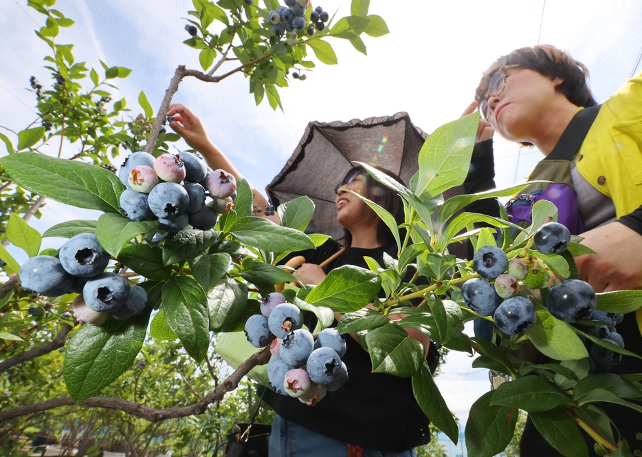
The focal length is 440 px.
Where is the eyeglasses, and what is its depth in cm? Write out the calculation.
Pixel: (494, 88)
Edge pixels: (481, 113), (506, 65)
Span in pixels = sqrt((506 - 481)**2 + (113 - 65)**2) = 54 px
Actual span ~ 11.1 cm
Depth = focal length * actual span / span in pixels = 440 * 11.1 / 54 = 90.4 cm
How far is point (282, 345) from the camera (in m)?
0.324
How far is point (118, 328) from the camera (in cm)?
30.2
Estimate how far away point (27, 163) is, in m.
0.273
